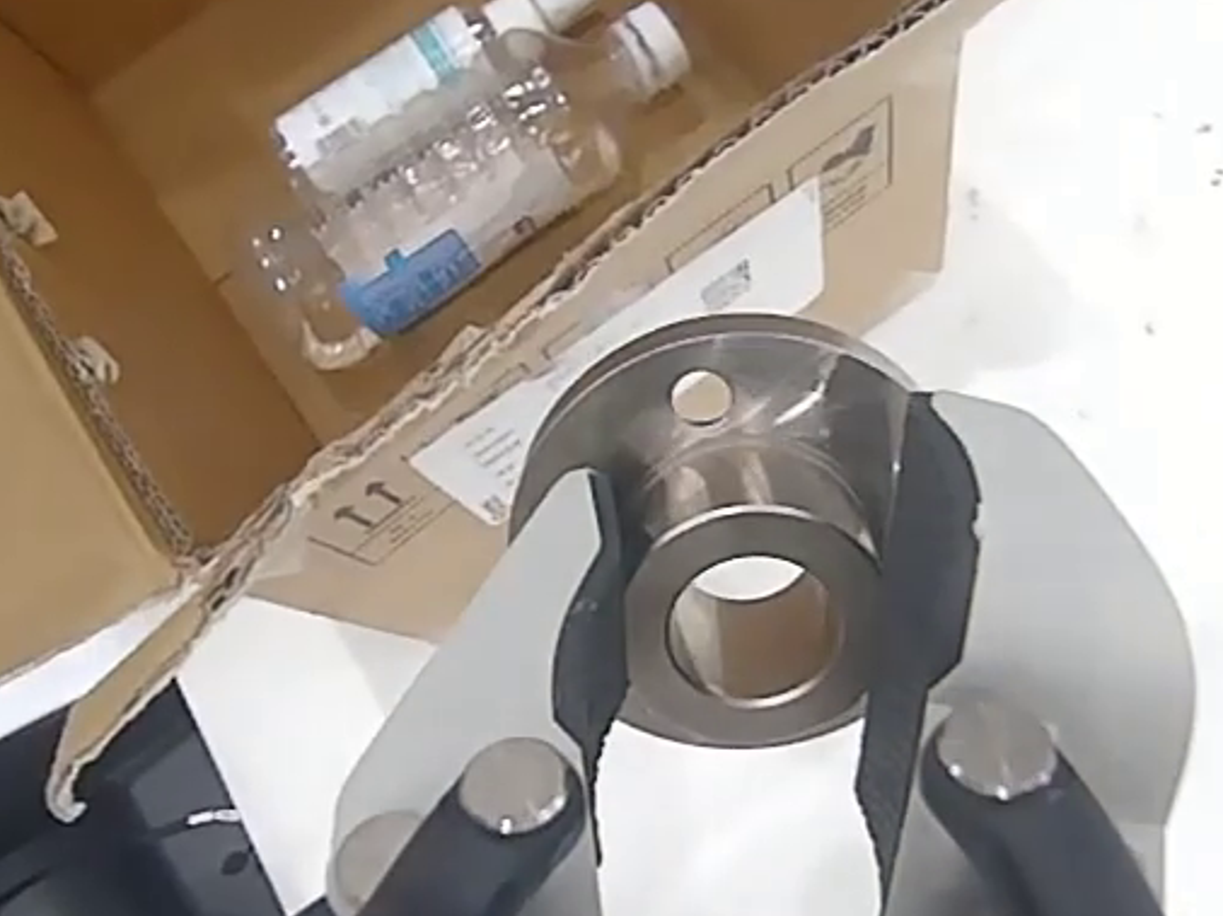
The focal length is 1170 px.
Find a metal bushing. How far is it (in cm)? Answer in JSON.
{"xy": [740, 441], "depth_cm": 12.6}
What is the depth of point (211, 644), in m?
0.441
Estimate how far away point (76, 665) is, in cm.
73.3
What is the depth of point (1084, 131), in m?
0.450
